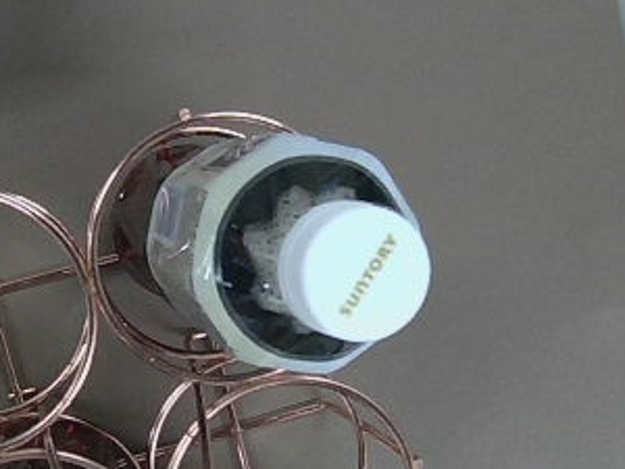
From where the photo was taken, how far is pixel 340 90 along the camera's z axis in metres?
0.43

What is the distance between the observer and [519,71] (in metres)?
0.45

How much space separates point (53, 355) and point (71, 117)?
0.333ft

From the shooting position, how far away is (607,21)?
1.509 feet

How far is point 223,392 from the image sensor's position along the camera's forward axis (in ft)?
1.37

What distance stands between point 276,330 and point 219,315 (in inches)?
0.60

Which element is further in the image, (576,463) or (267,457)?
(576,463)

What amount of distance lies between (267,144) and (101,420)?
20.7 centimetres

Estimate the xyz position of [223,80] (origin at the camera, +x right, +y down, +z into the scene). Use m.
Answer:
(-0.038, -0.065, 0.420)

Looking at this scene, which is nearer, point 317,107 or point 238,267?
point 238,267

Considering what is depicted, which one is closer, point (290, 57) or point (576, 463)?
point (290, 57)

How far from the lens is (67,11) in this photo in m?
0.40

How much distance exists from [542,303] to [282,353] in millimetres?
239

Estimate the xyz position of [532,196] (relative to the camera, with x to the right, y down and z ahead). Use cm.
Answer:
(9.7, -1.6, 45.4)

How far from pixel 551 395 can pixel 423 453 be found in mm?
65

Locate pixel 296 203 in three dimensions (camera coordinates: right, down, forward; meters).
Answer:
(-0.004, -0.007, 0.238)

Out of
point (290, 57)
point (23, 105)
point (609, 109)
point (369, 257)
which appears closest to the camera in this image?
point (369, 257)

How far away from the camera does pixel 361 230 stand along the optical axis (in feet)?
0.70

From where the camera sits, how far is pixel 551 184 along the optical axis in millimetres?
456

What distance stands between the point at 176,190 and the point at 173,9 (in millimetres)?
160

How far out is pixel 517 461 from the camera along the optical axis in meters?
0.46

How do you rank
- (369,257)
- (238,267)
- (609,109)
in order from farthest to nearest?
(609,109) → (238,267) → (369,257)

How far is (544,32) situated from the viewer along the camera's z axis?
1.488 ft
